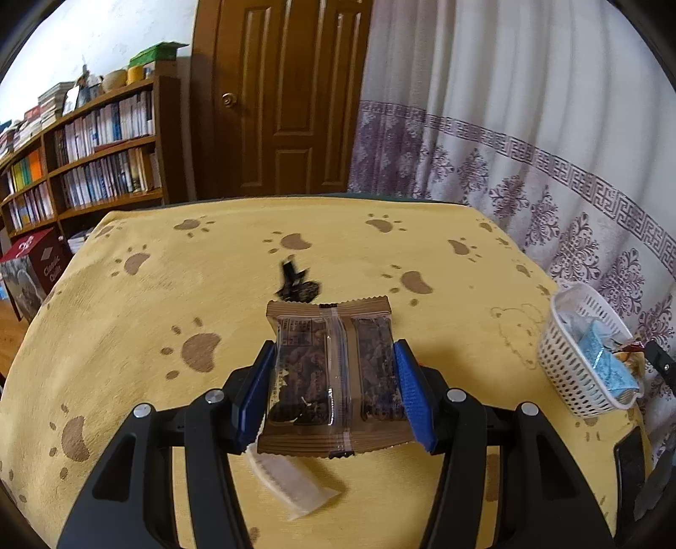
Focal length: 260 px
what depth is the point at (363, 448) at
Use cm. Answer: 8.0
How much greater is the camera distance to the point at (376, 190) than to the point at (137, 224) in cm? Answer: 65.1
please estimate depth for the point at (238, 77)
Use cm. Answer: 85.6
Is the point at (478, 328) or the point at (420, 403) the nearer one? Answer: point at (420, 403)
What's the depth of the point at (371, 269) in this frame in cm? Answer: 32.2
